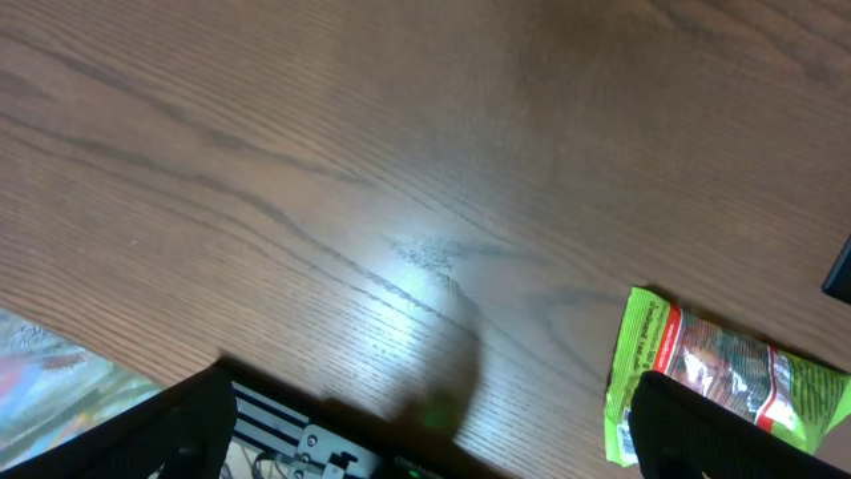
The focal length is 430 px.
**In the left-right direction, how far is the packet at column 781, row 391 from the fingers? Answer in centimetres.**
24.2 centimetres right, approximately.

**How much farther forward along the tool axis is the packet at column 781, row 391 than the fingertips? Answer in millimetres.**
148 millimetres along the approach axis.

